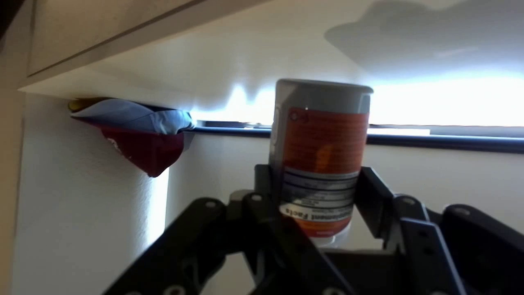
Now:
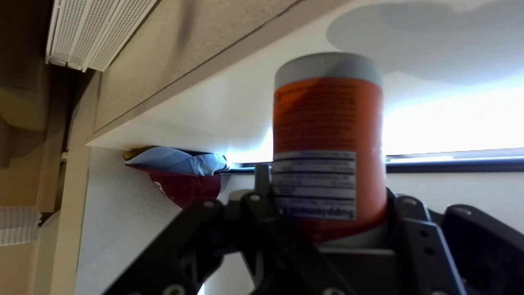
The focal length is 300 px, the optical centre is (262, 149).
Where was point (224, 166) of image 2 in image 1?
[189, 124]
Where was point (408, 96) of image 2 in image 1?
[440, 69]
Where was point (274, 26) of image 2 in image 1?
out of view
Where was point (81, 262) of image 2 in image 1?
[20, 226]
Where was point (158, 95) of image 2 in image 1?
[127, 38]
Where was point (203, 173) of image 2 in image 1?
[165, 131]
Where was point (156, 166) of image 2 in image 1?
[110, 121]
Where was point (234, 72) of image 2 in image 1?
[252, 18]
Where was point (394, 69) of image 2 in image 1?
[456, 36]
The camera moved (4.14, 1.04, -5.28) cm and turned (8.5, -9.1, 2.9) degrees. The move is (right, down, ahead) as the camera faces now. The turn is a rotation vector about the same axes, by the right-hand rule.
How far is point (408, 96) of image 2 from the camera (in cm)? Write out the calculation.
Match in image 1: (440, 69)
Lens distortion: small
Without the rotation = (440, 69) rotated by (-8.5, 9.1, -2.9) degrees = (501, 98)
Disparity in x = 501 - 408 = 93 px
Pixels from centre = 501 - 262 = 239 px
Depth = (focal length × move right - pixels from centre × move ahead) / disparity = (300 × 4.14 - 239 × (-5.28)) / 93 = (1242 - (-1261.92)) / 93 = 2503.92 / 93 = 26.9 cm
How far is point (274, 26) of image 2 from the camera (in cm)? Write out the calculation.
Match in image 1: out of view, so can't triangulate
Estimated depth ≈ 18.9 cm
